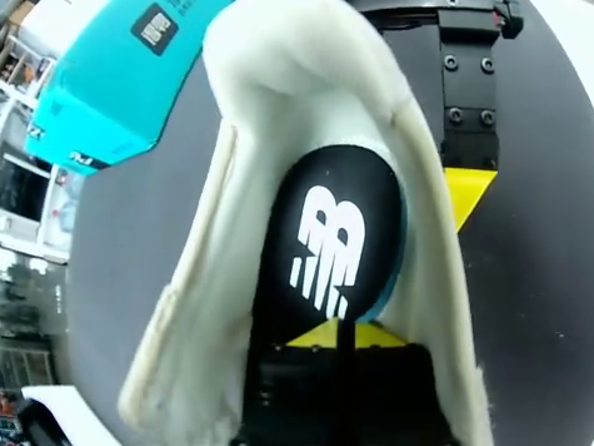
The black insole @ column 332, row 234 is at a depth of 10.3 centimeters.
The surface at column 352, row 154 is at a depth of 9.9 centimeters.
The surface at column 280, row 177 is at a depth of 10.7 centimeters.
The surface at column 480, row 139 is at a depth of 7.2 centimeters.
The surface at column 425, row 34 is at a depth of 15.4 centimeters.
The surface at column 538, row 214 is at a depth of 9.9 centimeters.
